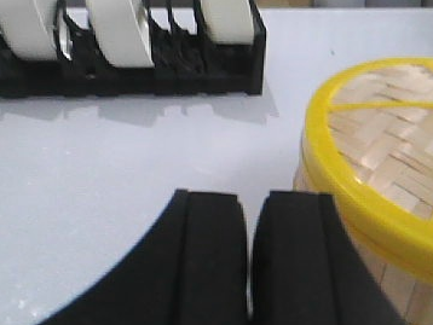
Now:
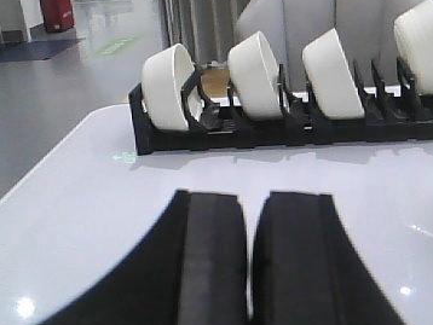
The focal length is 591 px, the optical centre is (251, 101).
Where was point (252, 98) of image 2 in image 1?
[20, 39]
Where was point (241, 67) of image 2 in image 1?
[6, 1]
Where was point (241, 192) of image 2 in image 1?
[3, 167]
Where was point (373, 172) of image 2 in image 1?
[156, 137]
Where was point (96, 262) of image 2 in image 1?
out of view
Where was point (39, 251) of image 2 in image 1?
out of view
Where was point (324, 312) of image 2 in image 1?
on the gripper
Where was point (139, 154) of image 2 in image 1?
out of view
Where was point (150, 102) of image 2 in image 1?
out of view
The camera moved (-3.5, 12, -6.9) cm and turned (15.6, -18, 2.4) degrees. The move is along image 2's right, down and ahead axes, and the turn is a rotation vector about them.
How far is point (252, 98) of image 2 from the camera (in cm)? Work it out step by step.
Same point in image 1: (20, 39)
Lens distortion: small
With the camera's turn undone = (20, 39) rotated by (-15.6, 18, -2.4) degrees = (217, 207)
Parallax in y = 207 - 98 = 109 px
Pixels from centre = 207 - 101 = 106 px
Depth = (focal length * move down - pixels from centre * move ahead) / parallax = (591 * 12 - 106 * (-6.9)) / 109 = (7092 - (-731.4)) / 109 = 7823.4 / 109 = 71.8 cm
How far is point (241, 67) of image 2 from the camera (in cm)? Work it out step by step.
Same point in image 1: (6, 1)
Lens distortion: small
With the camera's turn undone = (6, 1) rotated by (-15.6, 18, -2.4) degrees = (206, 171)
Parallax in y = 171 - 67 = 104 px
Pixels from centre = 171 - 101 = 70 px
Depth = (focal length * move down - pixels from centre * move ahead) / parallax = (591 * 12 - 70 * (-6.9)) / 104 = (7092 - (-483)) / 104 = 7575 / 104 = 72.8 cm
